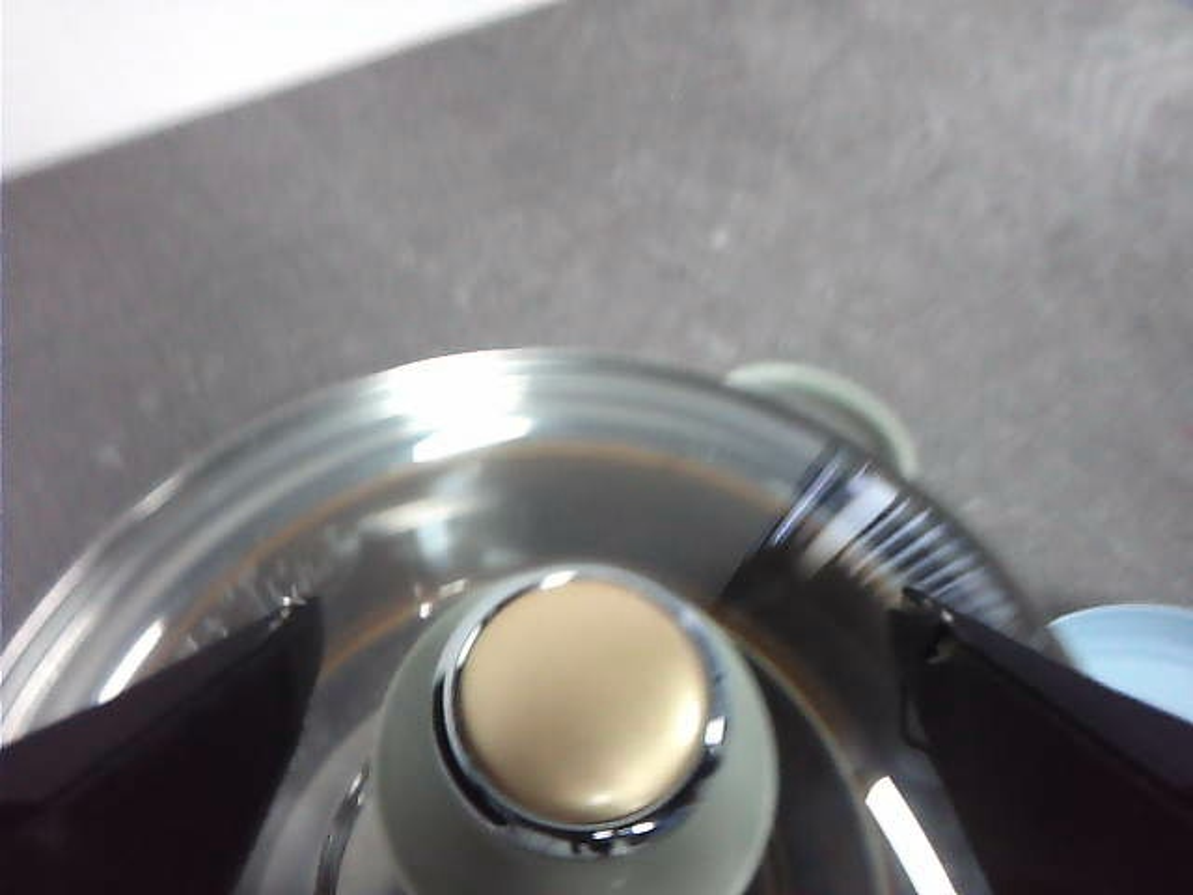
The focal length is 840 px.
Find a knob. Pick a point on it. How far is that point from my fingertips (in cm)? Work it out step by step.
Where the fingertips would meet: at (610, 619), depth ~ 13.3 cm
Knob: at (582, 716), depth ~ 13.4 cm
Ahead = object depth - fingertip depth = 13.4 - 13.3 = 0.1 cm
Right of the fingertips ~ -0.4 cm
Down from the fingertips ~ 1.6 cm
Straight-line distance = sqrt(ahead**2 + right**2 + down**2) = sqrt(0.1**2 + (-0.4)**2 + 1.6**2) = 1.7 cm
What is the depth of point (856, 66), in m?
0.63
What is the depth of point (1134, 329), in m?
0.47
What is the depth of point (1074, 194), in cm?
54.8
